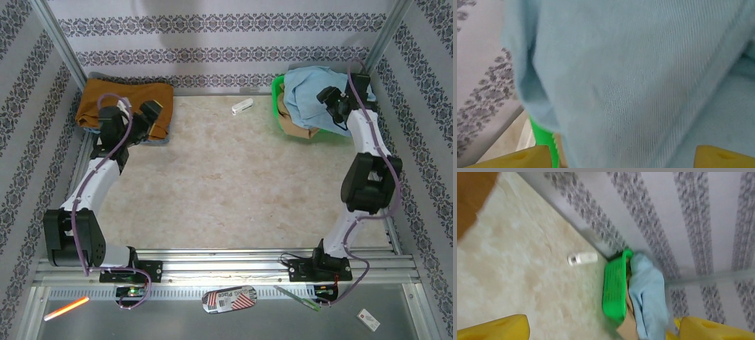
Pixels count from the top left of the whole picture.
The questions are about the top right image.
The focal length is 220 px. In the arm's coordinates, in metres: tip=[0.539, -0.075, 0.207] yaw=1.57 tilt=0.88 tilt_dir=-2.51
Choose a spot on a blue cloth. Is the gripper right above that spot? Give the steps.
Blue cloth: at (655, 48)
Where the gripper would land: (655, 148)
Gap right in the picture ≈ 0.005 m
Gap up in the picture ≈ 0.053 m
Picture right, in the arm's axes = (cos(yaw), sin(yaw)) = (cos(1.57), sin(1.57)) = (0.001, 1.000)
Picture up, in the arm's axes = (-sin(yaw), cos(yaw)) = (-1.000, 0.001)
Move = gap right × picture right + gap up × picture up = 0.005 × (0.001, 1.000) + 0.053 × (-1.000, 0.001) = (-0.053, 0.005) m
New position = tip + move = (0.539, -0.075) + (-0.053, 0.005) = (0.486, -0.070) m
Length of the move = √((-0.053)² + 0.005²) = 0.053 m
Lined up (within 0.02 m)? 0.053 ≥ 0.02, so no
